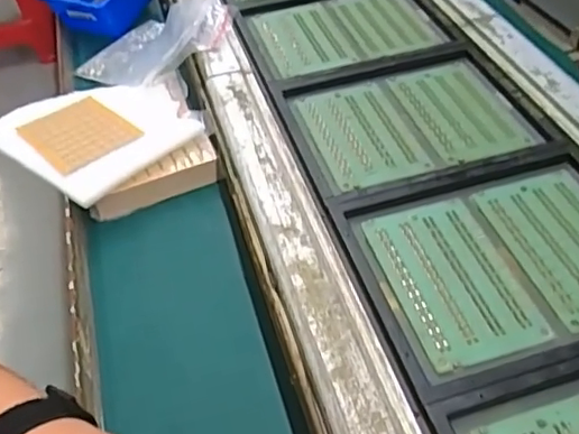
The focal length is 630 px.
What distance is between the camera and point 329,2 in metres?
0.746

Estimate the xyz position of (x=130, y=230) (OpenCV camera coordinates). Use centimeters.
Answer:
(-14.8, 1.3, 58.9)

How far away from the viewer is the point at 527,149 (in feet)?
1.750

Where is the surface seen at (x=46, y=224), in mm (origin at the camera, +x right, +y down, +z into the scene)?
(-572, 19, 1492)

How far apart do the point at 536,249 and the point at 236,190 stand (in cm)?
24.2

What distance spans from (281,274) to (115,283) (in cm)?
18.7

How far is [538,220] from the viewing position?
0.486 metres

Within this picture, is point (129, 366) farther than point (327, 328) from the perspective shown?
Yes

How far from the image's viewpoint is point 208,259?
1.899 ft

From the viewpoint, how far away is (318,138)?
1.887ft

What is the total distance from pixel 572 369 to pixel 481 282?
8.7 cm

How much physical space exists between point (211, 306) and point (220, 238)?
6.5 cm

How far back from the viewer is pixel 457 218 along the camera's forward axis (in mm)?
492

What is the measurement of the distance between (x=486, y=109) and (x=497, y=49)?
97mm

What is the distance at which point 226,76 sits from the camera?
633 millimetres

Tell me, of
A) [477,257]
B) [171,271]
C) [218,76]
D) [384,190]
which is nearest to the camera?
[477,257]

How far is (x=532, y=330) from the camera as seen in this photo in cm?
41.6

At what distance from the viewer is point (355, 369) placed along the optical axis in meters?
0.392

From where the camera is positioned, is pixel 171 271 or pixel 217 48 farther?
pixel 217 48

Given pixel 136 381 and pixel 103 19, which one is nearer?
pixel 136 381

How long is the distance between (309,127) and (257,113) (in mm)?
50

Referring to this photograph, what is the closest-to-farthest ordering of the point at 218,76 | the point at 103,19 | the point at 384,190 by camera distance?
the point at 384,190 < the point at 218,76 < the point at 103,19

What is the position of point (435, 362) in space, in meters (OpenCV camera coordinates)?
(0.094, 0.094, 0.405)
